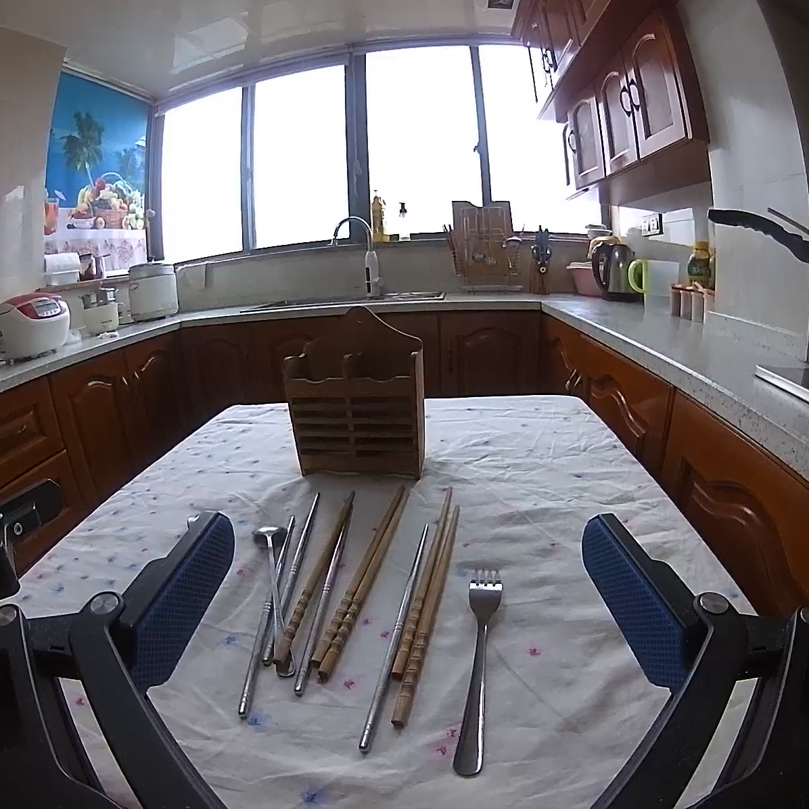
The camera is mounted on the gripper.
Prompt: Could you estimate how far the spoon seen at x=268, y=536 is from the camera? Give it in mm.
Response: approx. 295 mm

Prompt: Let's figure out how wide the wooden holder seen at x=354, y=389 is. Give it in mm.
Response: approx. 130 mm

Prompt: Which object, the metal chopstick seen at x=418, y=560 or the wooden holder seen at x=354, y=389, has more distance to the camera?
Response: the wooden holder

